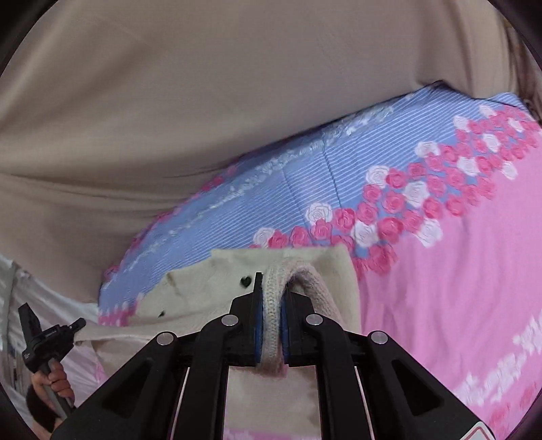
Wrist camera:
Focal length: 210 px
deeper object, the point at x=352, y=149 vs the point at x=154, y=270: the point at x=154, y=270
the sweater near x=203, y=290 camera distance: 33.5 cm
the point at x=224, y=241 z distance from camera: 36.9 cm
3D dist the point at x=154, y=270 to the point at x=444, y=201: 58.3 cm
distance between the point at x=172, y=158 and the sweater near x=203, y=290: 25.2 cm
